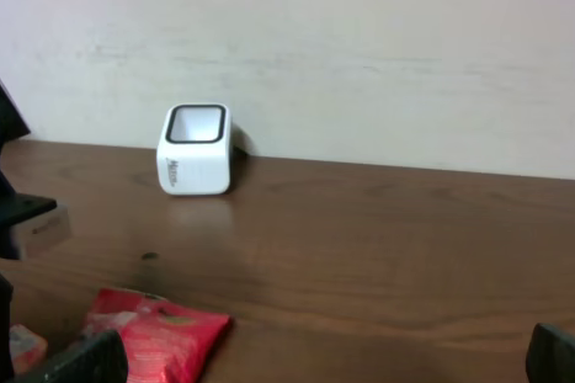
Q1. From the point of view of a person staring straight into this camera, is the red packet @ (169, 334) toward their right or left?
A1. right

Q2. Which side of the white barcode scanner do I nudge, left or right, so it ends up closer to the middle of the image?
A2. left

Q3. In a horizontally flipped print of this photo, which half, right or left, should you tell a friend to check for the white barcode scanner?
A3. right

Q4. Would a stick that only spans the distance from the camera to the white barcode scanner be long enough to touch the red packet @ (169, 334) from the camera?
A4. yes

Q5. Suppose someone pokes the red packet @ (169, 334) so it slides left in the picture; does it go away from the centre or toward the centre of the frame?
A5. away from the centre

